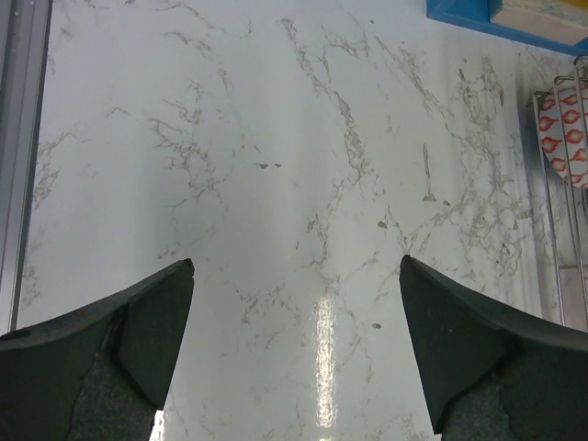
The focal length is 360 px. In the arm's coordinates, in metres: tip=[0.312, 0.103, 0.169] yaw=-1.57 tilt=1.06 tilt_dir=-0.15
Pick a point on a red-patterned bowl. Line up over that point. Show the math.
Red-patterned bowl: at (554, 146)
Going straight down, the gripper lands at: (248, 274)
Error right in the picture ~ 0.309 m
Error up in the picture ~ 0.130 m
Picture right, in the arm's axes = (cos(yaw), sin(yaw)) = (cos(-1.57), sin(-1.57)) = (0.001, -1.000)
Picture up, in the arm's axes = (-sin(yaw), cos(yaw)) = (1.000, 0.001)
Move = error right * picture right + error up * picture up = 0.309 * (0.001, -1.000) + 0.130 * (1.000, 0.001) = (0.130, -0.309) m
New position = tip + move = (0.312, 0.103) + (0.130, -0.309) = (0.442, -0.206) m
Length of the move = sqrt(0.130**2 + (-0.309)**2) = 0.335 m
Lined up already (within 0.02 m)? 0.335 >= 0.02, so no
